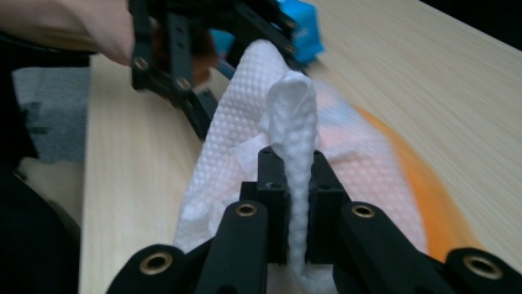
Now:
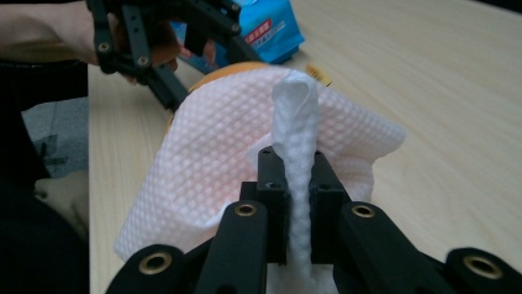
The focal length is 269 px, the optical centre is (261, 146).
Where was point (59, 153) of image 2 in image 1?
[41, 123]
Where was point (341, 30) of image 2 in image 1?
[358, 44]
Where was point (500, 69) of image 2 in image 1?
[512, 110]
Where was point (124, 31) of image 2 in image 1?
moved
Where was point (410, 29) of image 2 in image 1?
[427, 53]
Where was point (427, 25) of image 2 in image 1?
[444, 52]
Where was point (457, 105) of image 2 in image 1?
[469, 142]
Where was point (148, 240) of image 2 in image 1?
hidden
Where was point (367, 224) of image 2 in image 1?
on the gripper
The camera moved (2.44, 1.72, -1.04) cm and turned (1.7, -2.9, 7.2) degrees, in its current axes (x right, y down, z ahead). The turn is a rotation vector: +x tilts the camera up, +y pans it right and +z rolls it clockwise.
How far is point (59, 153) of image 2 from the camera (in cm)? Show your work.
Same point in image 1: (41, 123)
Lens distortion: small
With the camera's turn undone = (41, 123) rotated by (-1.7, 2.9, -7.2) degrees = (62, 158)
Disparity in y = 158 - 153 = 5 px, too small to triangulate
Estimated depth ~ 125.7 cm
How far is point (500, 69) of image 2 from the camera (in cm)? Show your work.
Same point in image 1: (512, 110)
Lens distortion: small
With the camera's turn undone = (512, 110) rotated by (-1.7, 2.9, -7.2) degrees = (531, 83)
Disparity in x = 531 - 500 = 31 px
Pixels from centre = 531 - 261 = 270 px
Depth = (focal length * move right - pixels from centre * move ahead) / disparity = (269 * 2.44 - 270 * (-1.04)) / 31 = (656.36 - (-280.8)) / 31 = 937.16 / 31 = 30.2 cm
